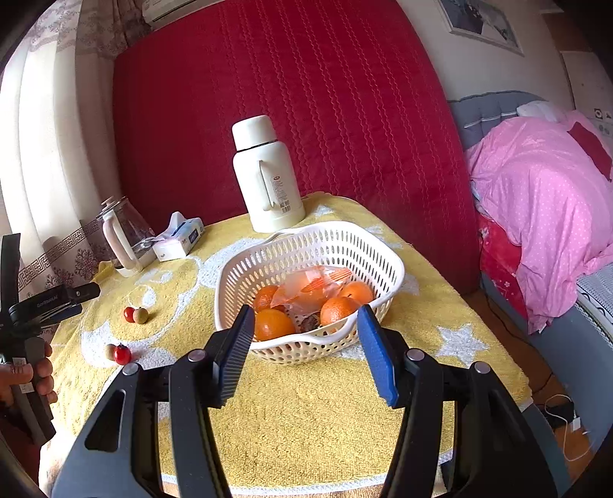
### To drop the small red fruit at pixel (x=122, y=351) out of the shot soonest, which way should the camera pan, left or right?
Right

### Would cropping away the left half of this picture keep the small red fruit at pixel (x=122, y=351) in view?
No

